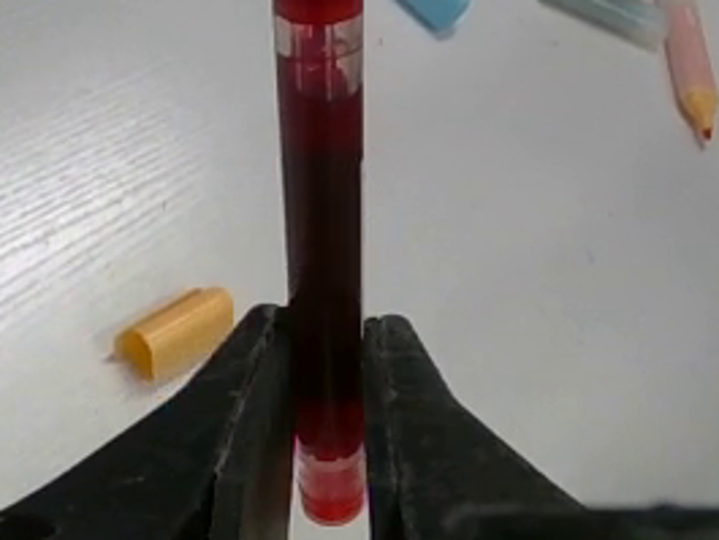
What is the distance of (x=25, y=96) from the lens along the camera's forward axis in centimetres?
41.3

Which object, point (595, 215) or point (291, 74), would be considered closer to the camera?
point (291, 74)

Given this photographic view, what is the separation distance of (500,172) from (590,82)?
0.093 meters

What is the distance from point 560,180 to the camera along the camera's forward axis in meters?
0.522

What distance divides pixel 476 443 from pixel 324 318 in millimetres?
34

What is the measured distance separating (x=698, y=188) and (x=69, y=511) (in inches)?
20.79

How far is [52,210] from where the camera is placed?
401 millimetres

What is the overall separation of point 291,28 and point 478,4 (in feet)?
1.512

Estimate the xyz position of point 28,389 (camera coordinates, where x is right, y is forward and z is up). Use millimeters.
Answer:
(-115, 373, -41)

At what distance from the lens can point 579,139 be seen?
53.8cm

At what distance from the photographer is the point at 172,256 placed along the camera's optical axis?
415mm

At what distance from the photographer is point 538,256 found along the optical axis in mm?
497

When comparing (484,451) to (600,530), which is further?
(484,451)

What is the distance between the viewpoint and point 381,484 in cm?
8.7

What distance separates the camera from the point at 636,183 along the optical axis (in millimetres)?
544

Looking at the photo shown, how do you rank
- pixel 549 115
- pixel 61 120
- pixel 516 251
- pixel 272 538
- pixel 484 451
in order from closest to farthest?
pixel 484 451
pixel 272 538
pixel 61 120
pixel 516 251
pixel 549 115

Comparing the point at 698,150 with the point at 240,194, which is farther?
the point at 698,150

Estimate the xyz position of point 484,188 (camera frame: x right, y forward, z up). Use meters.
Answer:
(0.059, 0.498, 0.039)

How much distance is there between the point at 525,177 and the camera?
51.2 centimetres

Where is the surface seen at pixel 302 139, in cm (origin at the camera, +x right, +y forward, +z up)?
(-0.6, 10.9, 1.3)

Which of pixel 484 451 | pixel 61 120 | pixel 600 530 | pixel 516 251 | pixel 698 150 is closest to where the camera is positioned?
pixel 600 530

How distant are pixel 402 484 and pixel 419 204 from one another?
0.395 metres

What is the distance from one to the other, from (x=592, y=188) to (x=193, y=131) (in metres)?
0.206
